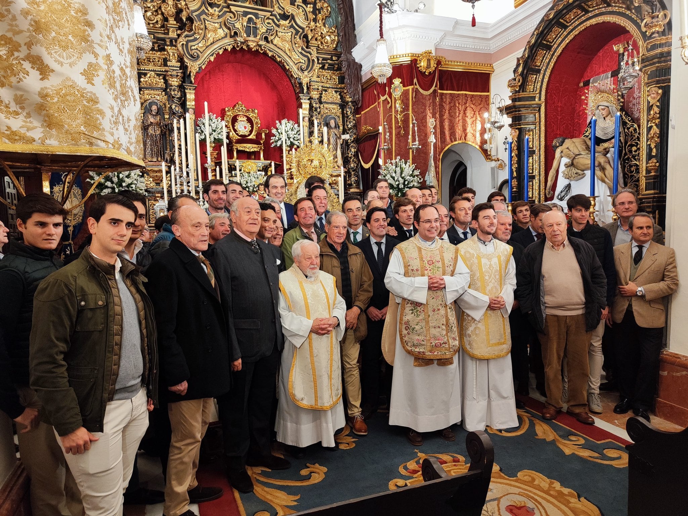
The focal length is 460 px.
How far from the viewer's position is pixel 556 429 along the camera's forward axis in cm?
385

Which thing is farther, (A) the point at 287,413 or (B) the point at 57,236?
(A) the point at 287,413

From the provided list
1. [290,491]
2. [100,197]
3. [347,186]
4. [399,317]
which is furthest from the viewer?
[347,186]

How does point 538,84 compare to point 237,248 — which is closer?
point 237,248

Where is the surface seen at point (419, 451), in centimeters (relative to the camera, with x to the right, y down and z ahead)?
(58, 150, 353)

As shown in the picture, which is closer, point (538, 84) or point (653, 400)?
point (653, 400)

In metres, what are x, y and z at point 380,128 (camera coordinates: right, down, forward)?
(0.77, -2.78, 9.76)

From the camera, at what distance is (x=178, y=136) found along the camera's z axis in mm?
9773

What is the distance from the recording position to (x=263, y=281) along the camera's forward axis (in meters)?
3.24

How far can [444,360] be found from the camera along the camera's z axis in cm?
366

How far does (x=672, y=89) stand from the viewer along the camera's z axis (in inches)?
153

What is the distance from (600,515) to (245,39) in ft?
35.2

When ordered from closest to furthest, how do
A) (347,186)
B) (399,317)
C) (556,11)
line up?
(399,317) → (556,11) → (347,186)

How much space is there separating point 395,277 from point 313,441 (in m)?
1.42

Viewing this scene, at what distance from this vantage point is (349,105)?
1121 cm

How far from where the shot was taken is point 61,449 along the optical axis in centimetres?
250

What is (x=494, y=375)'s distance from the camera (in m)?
3.91

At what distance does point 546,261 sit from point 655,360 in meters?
1.27

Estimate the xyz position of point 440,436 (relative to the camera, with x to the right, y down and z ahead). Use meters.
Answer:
(0.80, 1.49, 3.80)

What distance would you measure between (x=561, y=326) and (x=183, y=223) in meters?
3.25

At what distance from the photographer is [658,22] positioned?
4.60 meters

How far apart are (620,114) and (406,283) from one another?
4677mm

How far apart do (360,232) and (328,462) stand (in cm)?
235
